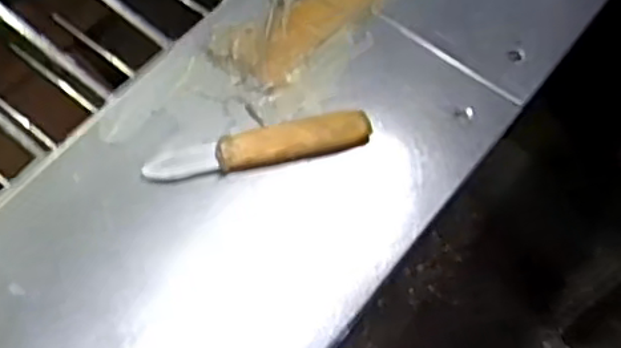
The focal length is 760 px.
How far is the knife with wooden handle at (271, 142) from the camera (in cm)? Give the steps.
Opposite edges: (141, 174), (371, 126)
True span ~ 16.7 cm
Span in pixels = sqrt((371 - 141)**2 + (174 - 126)**2) = 235 px
Distance = focal length * true span / span in pixels = 760 * 16.7 / 235 = 54.0 cm
